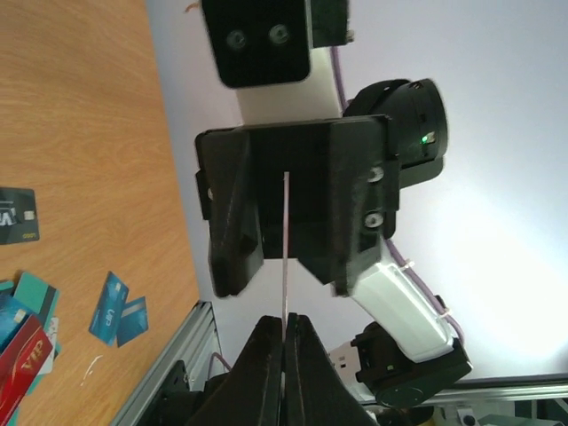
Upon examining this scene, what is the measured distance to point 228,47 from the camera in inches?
5.74

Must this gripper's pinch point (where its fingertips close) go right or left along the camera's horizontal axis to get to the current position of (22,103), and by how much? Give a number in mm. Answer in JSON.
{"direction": "left", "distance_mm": 269}

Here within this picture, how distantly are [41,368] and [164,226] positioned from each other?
33.7 centimetres

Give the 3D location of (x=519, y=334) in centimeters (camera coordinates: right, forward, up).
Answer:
(54.1, 78.1, -28.1)

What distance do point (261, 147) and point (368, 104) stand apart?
0.363 feet

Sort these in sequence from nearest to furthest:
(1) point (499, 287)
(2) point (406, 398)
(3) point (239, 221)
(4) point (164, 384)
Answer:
(3) point (239, 221), (2) point (406, 398), (4) point (164, 384), (1) point (499, 287)

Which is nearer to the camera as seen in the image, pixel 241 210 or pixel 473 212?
pixel 241 210

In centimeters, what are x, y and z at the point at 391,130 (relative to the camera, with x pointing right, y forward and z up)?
(5.4, 16.8, 3.9)

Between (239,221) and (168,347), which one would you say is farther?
(168,347)

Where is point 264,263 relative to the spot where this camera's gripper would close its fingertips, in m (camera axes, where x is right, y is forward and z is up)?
(-0.039, 0.717, -0.089)

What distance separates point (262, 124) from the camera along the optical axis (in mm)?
166

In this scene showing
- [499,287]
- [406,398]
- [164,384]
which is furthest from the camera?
[499,287]

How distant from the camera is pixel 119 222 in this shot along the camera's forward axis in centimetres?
50.6

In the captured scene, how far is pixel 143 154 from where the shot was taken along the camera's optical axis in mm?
603

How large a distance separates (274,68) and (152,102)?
1.904 feet

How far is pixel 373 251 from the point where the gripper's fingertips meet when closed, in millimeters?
70

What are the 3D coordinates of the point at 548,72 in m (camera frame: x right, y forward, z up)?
(0.516, 0.666, 0.267)

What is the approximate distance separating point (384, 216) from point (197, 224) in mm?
644

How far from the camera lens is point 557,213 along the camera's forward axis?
71.7 centimetres

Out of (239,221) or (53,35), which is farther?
(53,35)

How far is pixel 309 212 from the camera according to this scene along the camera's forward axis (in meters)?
0.172

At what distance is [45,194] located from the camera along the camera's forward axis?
1.224 feet

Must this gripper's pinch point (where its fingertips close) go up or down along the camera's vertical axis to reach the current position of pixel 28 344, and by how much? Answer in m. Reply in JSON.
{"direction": "down", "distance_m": 0.092}

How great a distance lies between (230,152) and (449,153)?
2.255ft

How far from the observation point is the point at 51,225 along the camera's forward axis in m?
0.377

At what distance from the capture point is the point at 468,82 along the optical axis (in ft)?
2.252

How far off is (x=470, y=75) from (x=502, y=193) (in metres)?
0.251
